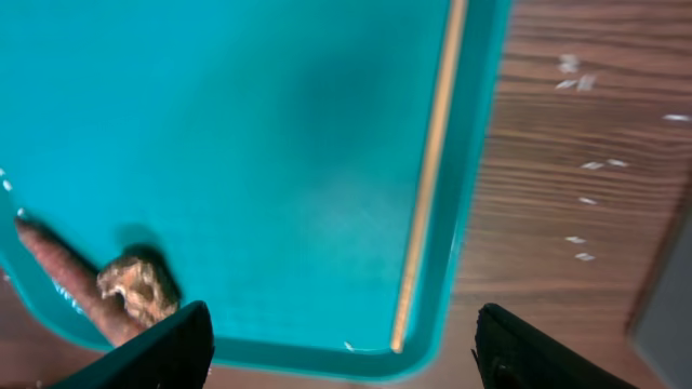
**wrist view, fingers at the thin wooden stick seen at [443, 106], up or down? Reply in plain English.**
Looks like up.

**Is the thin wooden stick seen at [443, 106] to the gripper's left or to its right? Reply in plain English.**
My answer: right.

